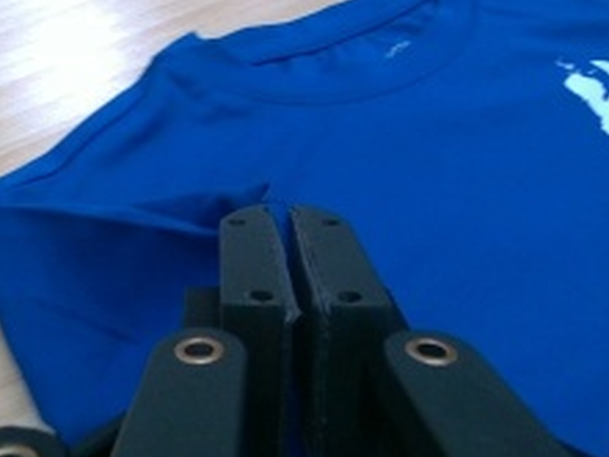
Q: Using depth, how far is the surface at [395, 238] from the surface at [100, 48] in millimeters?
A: 137 millimeters.
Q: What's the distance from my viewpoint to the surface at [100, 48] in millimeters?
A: 227 millimeters.
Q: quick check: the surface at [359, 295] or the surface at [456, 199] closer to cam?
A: The surface at [359, 295].
